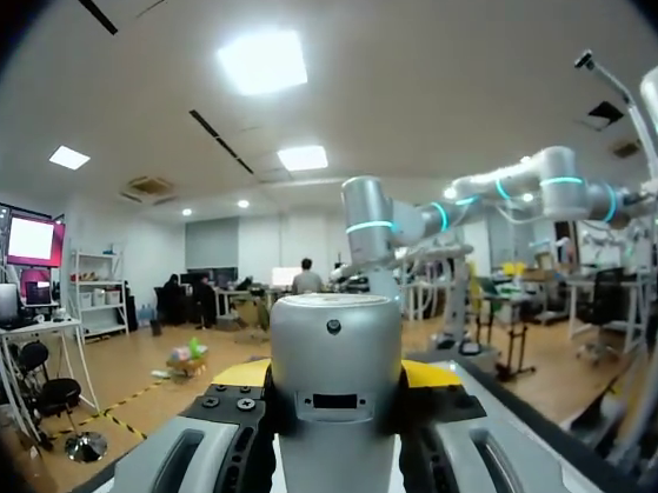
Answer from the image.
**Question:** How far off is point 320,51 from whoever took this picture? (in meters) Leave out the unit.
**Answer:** 1.46

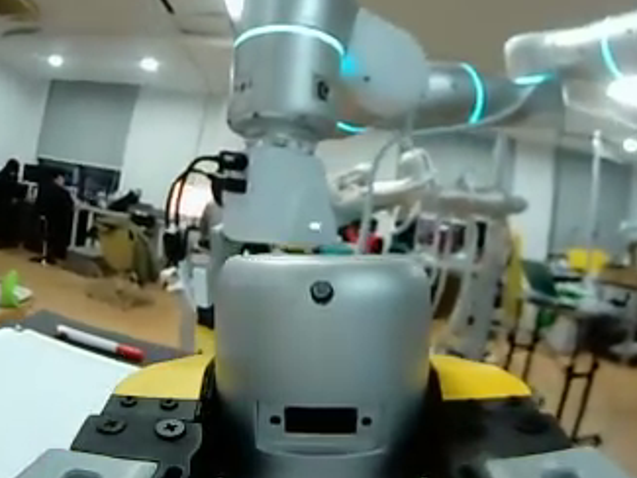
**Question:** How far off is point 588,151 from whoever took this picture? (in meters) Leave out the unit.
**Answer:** 4.18

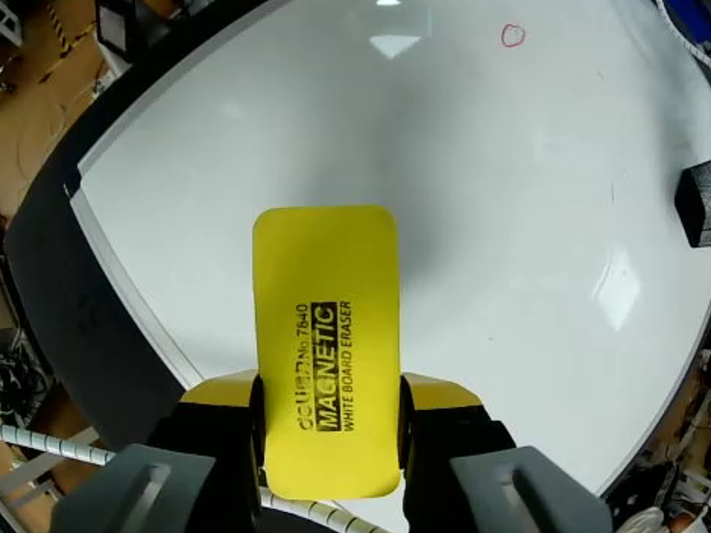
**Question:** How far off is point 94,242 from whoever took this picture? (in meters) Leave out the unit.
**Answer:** 0.18

